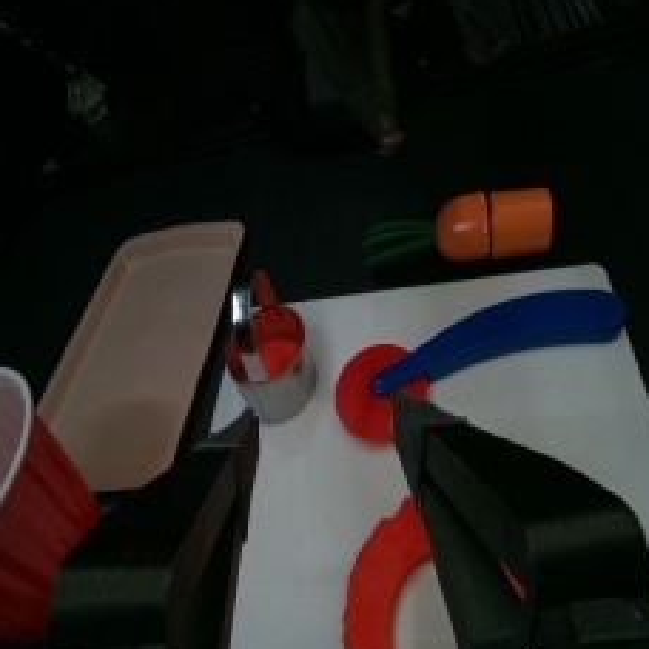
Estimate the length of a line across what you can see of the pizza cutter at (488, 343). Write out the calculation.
Real span ~ 17.7 cm
Opposite edges: (339, 412), (606, 290)
Span in pixels = sqrt((606 - 339)**2 + (412 - 290)**2) = 294 px
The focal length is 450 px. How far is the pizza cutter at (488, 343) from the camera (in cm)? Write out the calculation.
Distance from the camera = focal length * real span / span in pixels = 450 * 17.7 / 294 = 27.1 cm
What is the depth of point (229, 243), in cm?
42.4
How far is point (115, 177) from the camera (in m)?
0.57
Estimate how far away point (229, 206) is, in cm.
46.1
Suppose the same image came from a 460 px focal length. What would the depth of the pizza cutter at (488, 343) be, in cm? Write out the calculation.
Distance from the camera = focal length * real span / span in pixels = 460 * 17.7 / 294 = 27.7 cm
